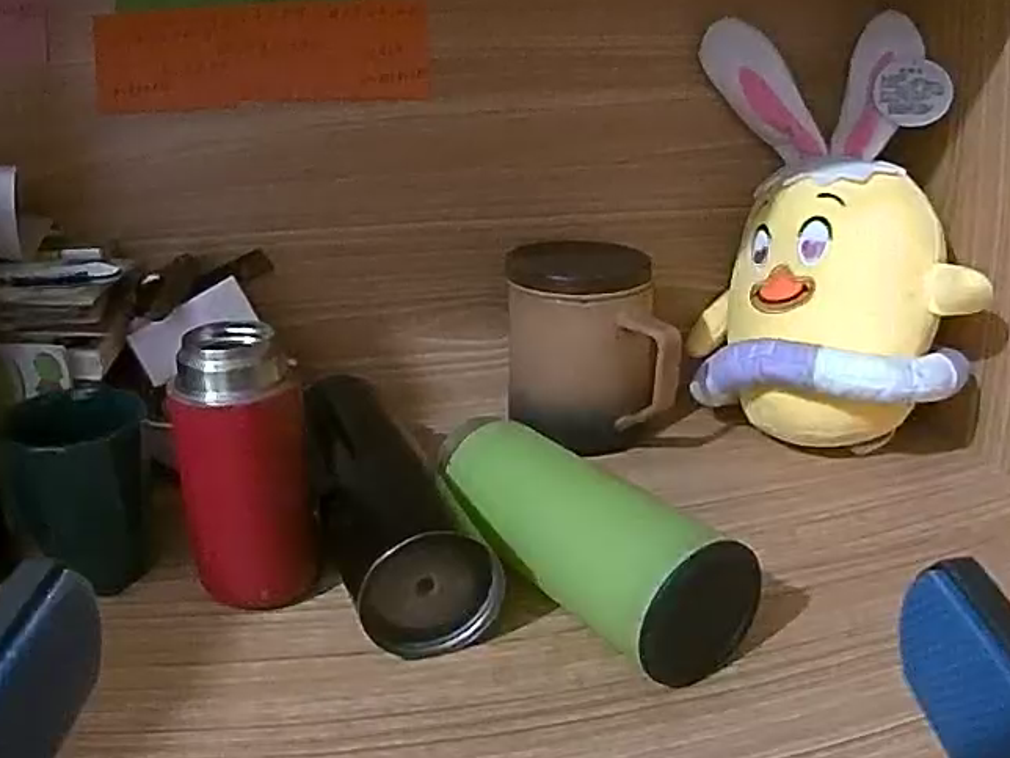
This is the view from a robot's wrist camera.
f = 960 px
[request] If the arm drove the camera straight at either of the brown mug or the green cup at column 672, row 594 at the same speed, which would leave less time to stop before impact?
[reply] the green cup
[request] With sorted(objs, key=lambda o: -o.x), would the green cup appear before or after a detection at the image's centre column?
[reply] before
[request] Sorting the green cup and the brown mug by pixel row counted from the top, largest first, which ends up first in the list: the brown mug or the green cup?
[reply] the green cup
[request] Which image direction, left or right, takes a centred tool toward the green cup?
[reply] right
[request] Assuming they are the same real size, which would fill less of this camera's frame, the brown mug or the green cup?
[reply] the brown mug
